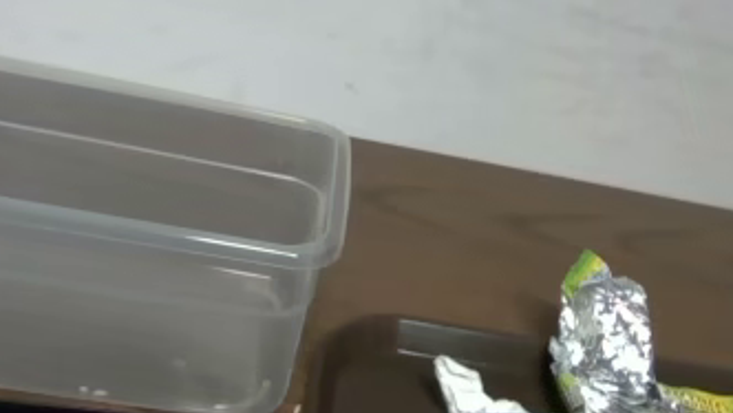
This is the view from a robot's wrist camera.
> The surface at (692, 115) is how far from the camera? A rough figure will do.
62 centimeters
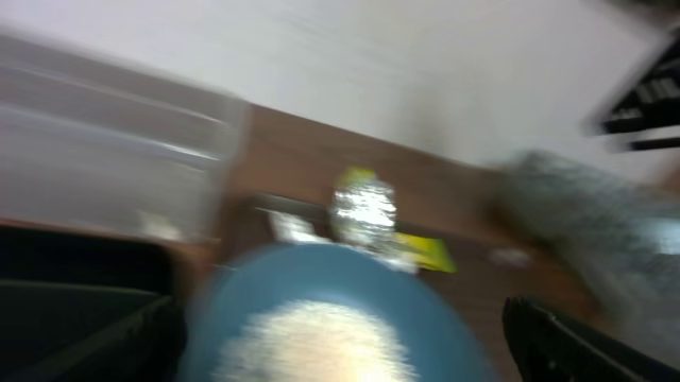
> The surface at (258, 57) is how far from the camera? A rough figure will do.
54 centimeters
